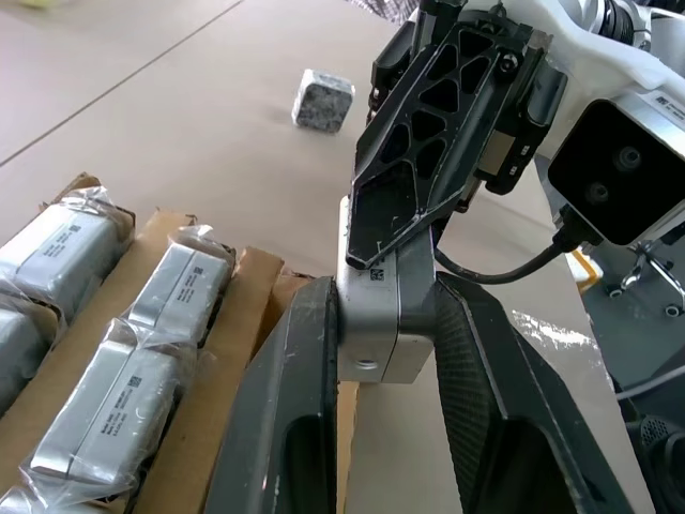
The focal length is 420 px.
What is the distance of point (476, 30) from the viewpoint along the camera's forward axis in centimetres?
11.5

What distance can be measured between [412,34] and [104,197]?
134mm

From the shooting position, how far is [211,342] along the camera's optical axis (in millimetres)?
159

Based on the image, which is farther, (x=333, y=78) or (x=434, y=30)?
(x=333, y=78)

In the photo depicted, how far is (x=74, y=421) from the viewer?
11.3cm

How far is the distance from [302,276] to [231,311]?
33mm

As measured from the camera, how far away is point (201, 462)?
130 mm

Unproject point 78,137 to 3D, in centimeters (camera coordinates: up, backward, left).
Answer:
(7.5, -25.9, 16.6)

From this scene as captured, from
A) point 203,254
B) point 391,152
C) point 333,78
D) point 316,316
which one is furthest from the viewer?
point 333,78

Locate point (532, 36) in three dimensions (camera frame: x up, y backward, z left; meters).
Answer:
(0.064, -0.119, -0.054)

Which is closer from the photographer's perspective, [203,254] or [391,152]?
[391,152]

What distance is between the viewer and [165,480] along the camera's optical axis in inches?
4.87

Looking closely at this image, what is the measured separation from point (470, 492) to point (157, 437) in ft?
0.318

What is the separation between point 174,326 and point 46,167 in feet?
0.526

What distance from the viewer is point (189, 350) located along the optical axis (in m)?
0.143

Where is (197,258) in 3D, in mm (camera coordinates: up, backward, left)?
(0, -166, 58)

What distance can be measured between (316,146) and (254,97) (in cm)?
7.5

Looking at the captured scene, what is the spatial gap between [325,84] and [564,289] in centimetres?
24.9

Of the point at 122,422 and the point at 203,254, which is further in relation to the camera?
the point at 203,254

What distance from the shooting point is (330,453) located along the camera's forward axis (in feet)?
0.201

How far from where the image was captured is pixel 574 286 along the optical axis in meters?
0.336

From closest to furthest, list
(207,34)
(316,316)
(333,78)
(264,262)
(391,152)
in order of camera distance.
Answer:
(316,316), (391,152), (264,262), (333,78), (207,34)

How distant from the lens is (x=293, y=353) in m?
0.069
